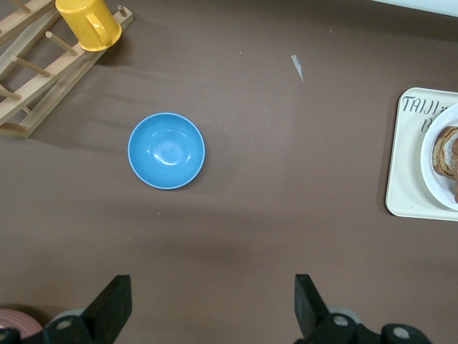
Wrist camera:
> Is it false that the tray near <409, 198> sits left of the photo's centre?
yes
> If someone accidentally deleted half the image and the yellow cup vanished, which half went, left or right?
left
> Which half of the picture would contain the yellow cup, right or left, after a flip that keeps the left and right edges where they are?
left
